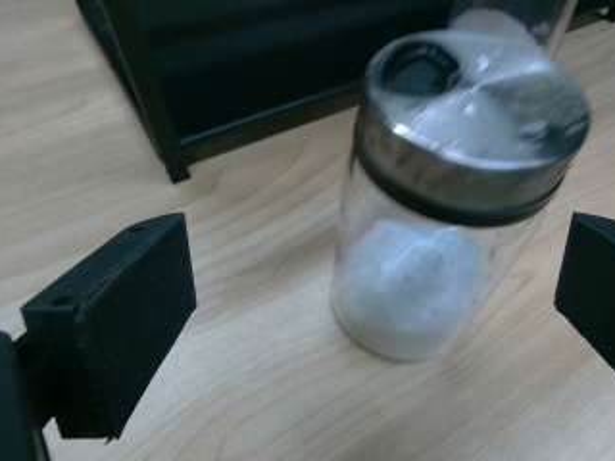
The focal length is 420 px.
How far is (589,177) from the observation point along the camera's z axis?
9.13 inches

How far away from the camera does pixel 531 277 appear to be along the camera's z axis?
18.9 cm

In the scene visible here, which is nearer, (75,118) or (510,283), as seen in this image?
(510,283)

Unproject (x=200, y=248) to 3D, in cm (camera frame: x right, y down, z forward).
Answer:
(-4.9, 0.8, 19.7)

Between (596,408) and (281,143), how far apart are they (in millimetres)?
198

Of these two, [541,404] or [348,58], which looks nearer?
[541,404]

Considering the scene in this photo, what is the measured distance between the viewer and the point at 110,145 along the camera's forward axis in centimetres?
24.1

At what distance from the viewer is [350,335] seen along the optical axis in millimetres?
170

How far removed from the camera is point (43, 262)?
0.631ft

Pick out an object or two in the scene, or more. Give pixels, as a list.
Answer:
- glass jar (444,193)

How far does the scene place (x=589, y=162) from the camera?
0.789 feet

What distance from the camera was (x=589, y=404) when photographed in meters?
0.152

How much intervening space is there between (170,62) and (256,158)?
10.2 centimetres

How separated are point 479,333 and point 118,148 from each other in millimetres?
209

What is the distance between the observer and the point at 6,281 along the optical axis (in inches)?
7.36

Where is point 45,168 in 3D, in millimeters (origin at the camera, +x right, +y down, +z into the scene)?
(-136, -33, 228)

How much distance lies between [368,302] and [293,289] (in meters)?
0.049

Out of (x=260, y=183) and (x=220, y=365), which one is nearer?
(x=220, y=365)
